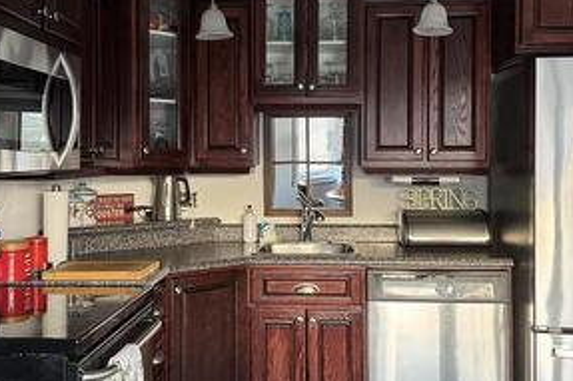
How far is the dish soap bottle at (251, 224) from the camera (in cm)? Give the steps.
Edges: (250, 204), (250, 243)
Real span ≈ 21.6 cm
Span in pixels = 243 - 204 = 39 px
Focal length ≈ 630 px
Depth = focal length × real span / span in pixels = 630 × 21.6 / 39 = 348.9 cm
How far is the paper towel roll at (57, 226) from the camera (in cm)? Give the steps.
Edges: (55, 186), (55, 266)
Real span ≈ 34.4 cm
Span in pixels = 266 - 186 = 80 px
Depth = focal length × real span / span in pixels = 630 × 34.4 / 80 = 270.9 cm
